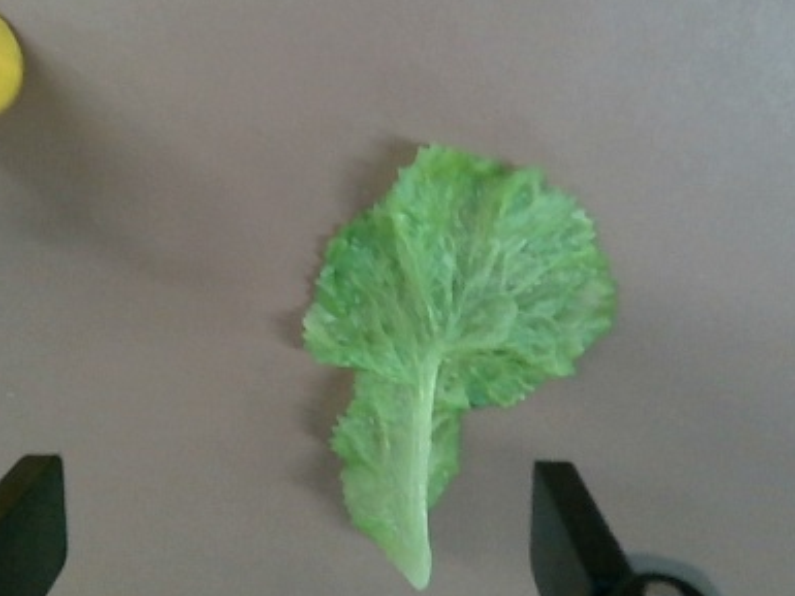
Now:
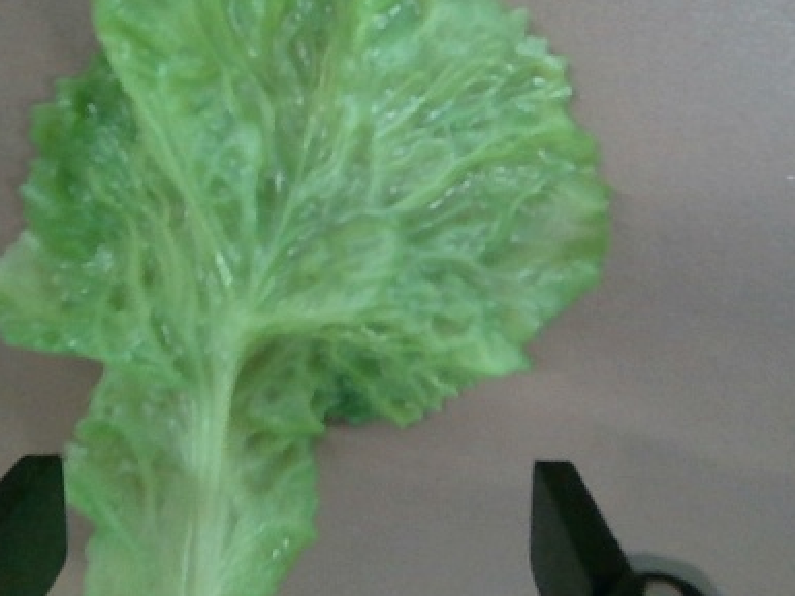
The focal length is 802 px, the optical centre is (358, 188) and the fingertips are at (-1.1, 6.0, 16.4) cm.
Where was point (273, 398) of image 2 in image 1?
[447, 390]
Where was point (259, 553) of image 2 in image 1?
[434, 476]
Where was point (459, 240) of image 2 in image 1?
[543, 308]
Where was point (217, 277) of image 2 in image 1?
[428, 326]
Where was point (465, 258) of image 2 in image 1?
[546, 317]
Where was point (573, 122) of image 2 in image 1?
[597, 249]
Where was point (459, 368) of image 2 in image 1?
[541, 373]
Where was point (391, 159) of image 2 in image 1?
[511, 268]
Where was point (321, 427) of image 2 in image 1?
[468, 406]
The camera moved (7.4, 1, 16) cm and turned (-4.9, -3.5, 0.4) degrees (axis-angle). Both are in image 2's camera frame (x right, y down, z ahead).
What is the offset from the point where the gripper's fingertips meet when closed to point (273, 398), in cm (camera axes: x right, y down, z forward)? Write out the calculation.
Same point in image 1: (447, 390)
Lens distortion: small
Without the rotation = (447, 390) rotated by (4.9, 3.5, -0.4) degrees = (496, 319)
Disparity in x = 496 - 273 = 223 px
Pixels from centre = 496 - 358 = 138 px
Depth = (focal length * move right - pixels from centre * move ahead) / disparity = (802 * 7.4 - 138 * 16) / 223 = (5934.8 - 2208) / 223 = 3726.8 / 223 = 16.7 cm
Right of the camera = (x - centre x) * depth / focal length = (273 - 358) * 16.7 / 802 = -1.8 cm
Down from the camera = (y - centre y) * depth / focal length = (398 - 188) * 16.7 / 802 = 4.4 cm
From the fingertips = (right, down, depth) - fingertips = (-1.8, 4.4, 16.7) - (-1.1, 6.0, 16.4) = (-0.7, -1.6, 0.3) cm
Between the fingers? maybe
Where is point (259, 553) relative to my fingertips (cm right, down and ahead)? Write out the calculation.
Same point in image 1: (434, 476)
Lens distortion: small
Without the rotation = (434, 476) rotated by (4.9, 3.5, -0.4) degrees = (483, 402)
Disparity in x = 483 - 259 = 224 px
Pixels from centre = 483 - 358 = 125 px
Depth = (focal length * move right - pixels from centre * move ahead) / disparity = (802 * 7.4 - 125 * 16) / 224 = (5934.8 - 2000) / 224 = 3934.8 / 224 = 17.6 cm
Right of the camera = (x - centre x) * depth / focal length = (259 - 358) * 17.6 / 802 = -2.2 cm
Down from the camera = (y - centre y) * depth / focal length = (553 - 188) * 17.6 / 802 = 8.0 cm
From the fingertips = (right, down, depth) - fingertips = (-2.2, 8.0, 17.6) - (-1.1, 6.0, 16.4) = (-1.1, 2.0, 1.2) cm
Between the fingers? no
